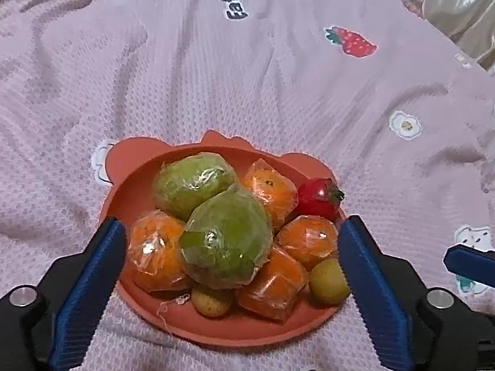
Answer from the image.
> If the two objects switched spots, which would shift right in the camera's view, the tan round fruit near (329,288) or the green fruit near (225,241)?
the green fruit
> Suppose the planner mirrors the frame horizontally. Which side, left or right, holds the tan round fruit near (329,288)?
left
